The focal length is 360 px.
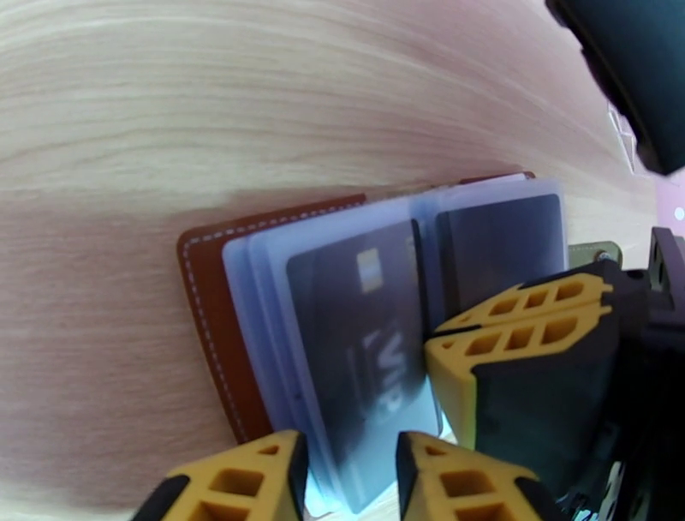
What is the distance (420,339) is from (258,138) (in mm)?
80

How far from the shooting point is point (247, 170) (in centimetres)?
9.3

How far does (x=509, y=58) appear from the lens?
0.154 metres

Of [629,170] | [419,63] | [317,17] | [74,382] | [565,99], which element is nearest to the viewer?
[74,382]

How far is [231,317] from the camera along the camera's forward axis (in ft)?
0.284

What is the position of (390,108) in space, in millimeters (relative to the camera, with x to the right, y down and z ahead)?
(16, -55, 115)

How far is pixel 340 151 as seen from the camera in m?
0.107

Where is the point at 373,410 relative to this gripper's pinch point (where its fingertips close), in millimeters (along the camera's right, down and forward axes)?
(6, -5, 13)

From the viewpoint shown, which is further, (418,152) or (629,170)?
(629,170)

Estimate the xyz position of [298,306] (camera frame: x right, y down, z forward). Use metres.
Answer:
(-0.011, 0.009, 0.087)

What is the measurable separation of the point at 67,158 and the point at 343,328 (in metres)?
0.088

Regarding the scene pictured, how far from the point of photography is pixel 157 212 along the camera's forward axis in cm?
8.2

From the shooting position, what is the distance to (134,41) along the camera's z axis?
0.071 metres

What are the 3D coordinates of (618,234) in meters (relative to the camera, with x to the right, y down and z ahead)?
(0.252, -0.031, 0.255)

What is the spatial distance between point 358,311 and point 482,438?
51 millimetres

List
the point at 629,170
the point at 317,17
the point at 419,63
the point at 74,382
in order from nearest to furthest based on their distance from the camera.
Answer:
the point at 74,382 → the point at 317,17 → the point at 419,63 → the point at 629,170

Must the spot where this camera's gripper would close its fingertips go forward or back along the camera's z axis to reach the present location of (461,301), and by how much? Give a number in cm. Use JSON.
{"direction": "forward", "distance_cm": 3.2}

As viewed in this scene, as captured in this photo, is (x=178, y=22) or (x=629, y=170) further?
(x=629, y=170)

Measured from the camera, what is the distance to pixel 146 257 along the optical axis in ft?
0.266

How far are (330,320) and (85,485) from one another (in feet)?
0.311

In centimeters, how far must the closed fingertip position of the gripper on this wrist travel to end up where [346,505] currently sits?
2.8

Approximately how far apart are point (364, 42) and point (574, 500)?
0.431 meters

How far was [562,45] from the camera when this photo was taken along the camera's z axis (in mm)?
198

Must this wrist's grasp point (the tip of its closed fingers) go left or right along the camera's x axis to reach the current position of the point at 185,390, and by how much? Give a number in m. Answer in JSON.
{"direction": "left", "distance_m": 0.046}

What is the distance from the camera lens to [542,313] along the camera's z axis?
90 mm

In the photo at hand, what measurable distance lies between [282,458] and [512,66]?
0.203 m
